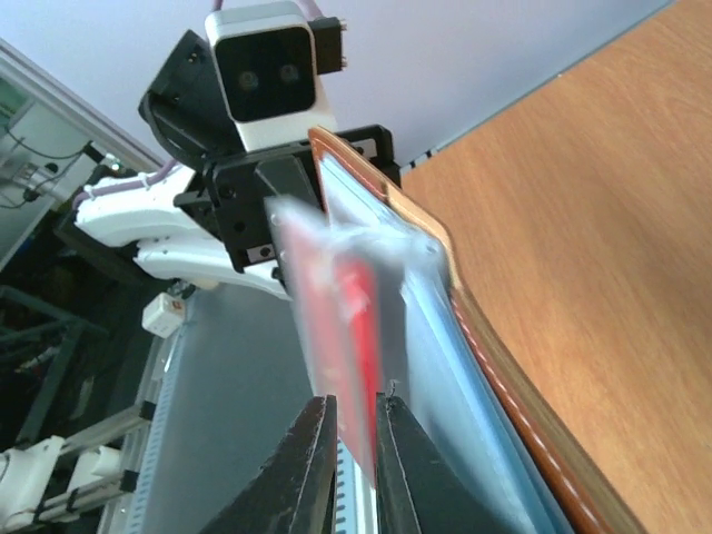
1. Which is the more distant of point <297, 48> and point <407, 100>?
Comparing point <297, 48> with point <407, 100>, the object at greater depth is point <407, 100>.
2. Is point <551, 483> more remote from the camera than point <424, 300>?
No
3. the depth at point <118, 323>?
Seen from the camera, point <118, 323> lies at a depth of 339.8 cm.
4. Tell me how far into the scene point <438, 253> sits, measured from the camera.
Point <438, 253> lies at roughly 9.6 cm from the camera.
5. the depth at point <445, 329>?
Seen from the camera, point <445, 329> lies at a depth of 8.8 cm.
